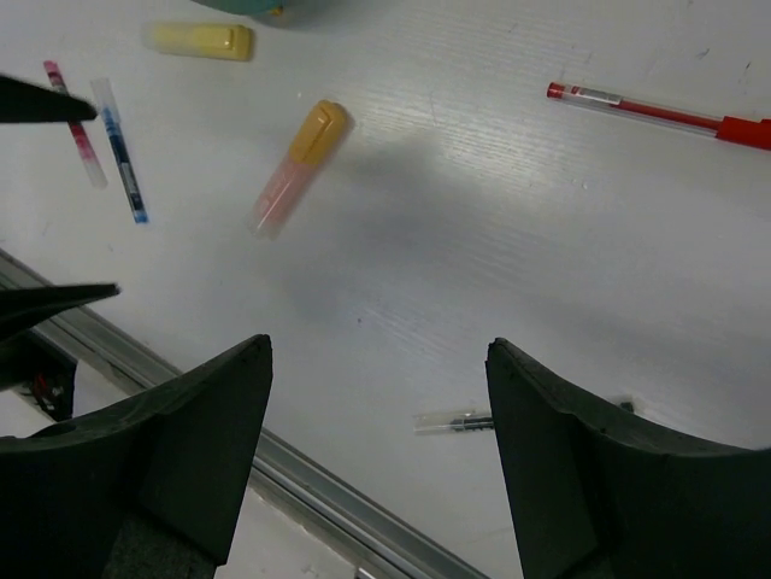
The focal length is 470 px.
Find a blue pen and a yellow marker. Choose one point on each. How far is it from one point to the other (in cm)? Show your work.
Blue pen: at (103, 93), depth ≈ 45.1 cm
Yellow marker: at (325, 126), depth ≈ 31.8 cm
Gap across the image ≈ 24.8 cm
Depth gap = 45.1 − 31.8 = 13.3 cm
Total distance = √(gap across the image² + depth gap²) = √(24.8² + 13.3²) = 28.1 cm
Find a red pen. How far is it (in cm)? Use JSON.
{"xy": [753, 133], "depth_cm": 21.5}
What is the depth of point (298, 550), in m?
0.415
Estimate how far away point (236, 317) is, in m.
0.412
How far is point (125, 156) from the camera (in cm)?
44.8
